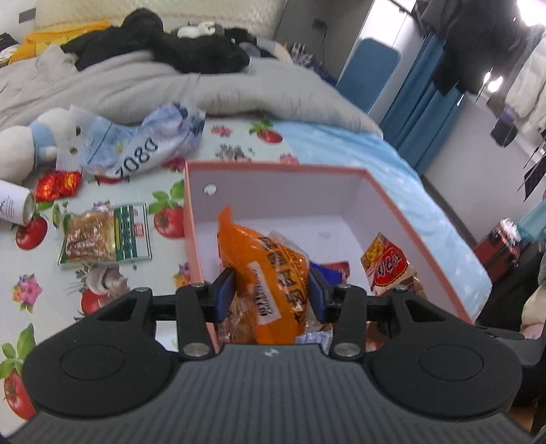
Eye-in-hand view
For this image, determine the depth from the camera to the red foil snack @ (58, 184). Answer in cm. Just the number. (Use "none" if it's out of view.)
33.0

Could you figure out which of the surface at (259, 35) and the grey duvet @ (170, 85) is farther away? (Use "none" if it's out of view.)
surface at (259, 35)

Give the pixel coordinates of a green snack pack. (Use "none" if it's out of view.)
(105, 235)

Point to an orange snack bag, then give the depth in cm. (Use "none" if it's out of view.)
(270, 270), 12.9 cm

